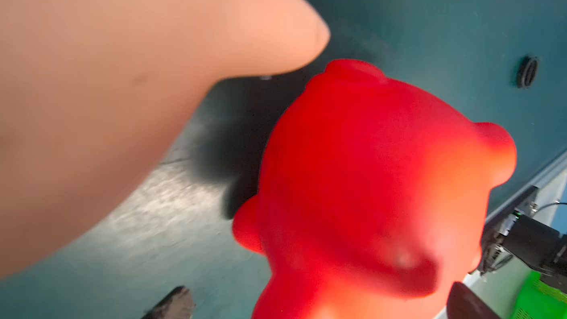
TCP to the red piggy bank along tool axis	0.6 cm
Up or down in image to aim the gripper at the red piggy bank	Up
